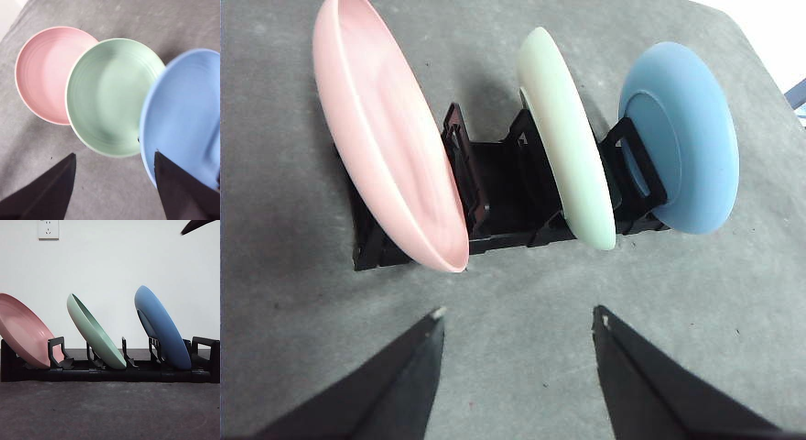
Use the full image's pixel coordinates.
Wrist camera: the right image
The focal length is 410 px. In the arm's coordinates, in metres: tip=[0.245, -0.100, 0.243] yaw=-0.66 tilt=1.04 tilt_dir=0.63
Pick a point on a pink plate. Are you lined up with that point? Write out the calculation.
Pink plate: at (389, 136)
Going straight down, the gripper lands at: (388, 434)
Offset right in the picture ≈ -0.047 m
Offset up in the picture ≈ 0.183 m
Picture right, in the arm's axes = (cos(yaw), sin(yaw)) = (cos(-0.66), sin(-0.66)) = (0.790, -0.613)
Picture up, in the arm's axes = (-sin(yaw), cos(yaw)) = (0.613, 0.790)
Move = offset right × picture right + offset up × picture up = -0.047 × (0.790, -0.613) + 0.183 × (0.613, 0.790) = (0.075, 0.173) m
New position = tip + move = (0.245, -0.100) + (0.075, 0.173) = (0.320, 0.073) m
Length of the move = √(0.075² + 0.173²) = 0.189 m
Lined up (within 0.02 m)? 0.189 ≥ 0.02, so no
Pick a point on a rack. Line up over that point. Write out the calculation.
Rack: at (503, 196)
Going straight down, the gripper lands at: (388, 434)
Offset right in the picture ≈ 0.070 m
Offset up in the picture ≈ 0.213 m
Picture right, in the arm's axes = (cos(yaw), sin(yaw)) = (cos(-0.66), sin(-0.66)) = (0.790, -0.613)
Picture up, in the arm's axes = (-sin(yaw), cos(yaw)) = (0.613, 0.790)
Move = offset right × picture right + offset up × picture up = 0.070 × (0.790, -0.613) + 0.213 × (0.613, 0.790) = (0.186, 0.125) m
New position = tip + move = (0.245, -0.100) + (0.186, 0.125) = (0.431, 0.025) m
Length of the move = √(0.186² + 0.125²) = 0.224 m
Lined up before the move (within 0.02 m)? 0.224 ≥ 0.02, so no
